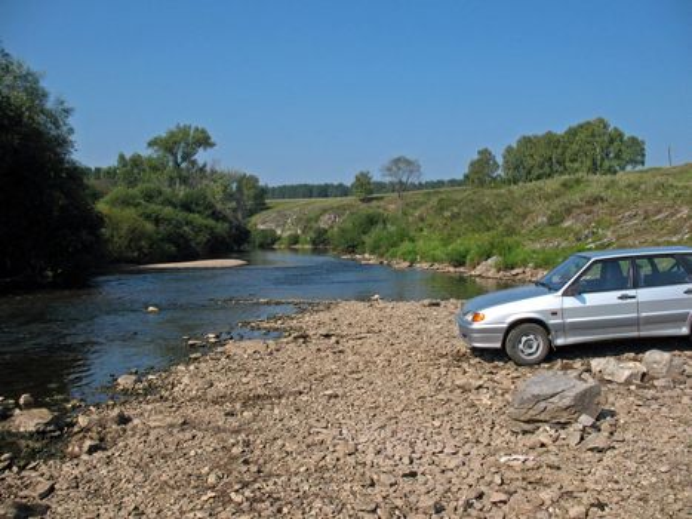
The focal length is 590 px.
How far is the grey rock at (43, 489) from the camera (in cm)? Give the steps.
Edges: (33, 489), (54, 489)
Real size ≈ 24.7 cm
Size in pixels = 54 - 33 = 21 px
Depth = focal length · real size / size in pixels = 590 · 24.7 / 21 = 694.0 cm
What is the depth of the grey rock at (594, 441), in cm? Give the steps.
Edges: (581, 443), (611, 443)
Real size ≈ 35.3 cm
Size in pixels = 611 - 581 = 30 px
Depth = focal length · real size / size in pixels = 590 · 35.3 / 30 = 694.2 cm
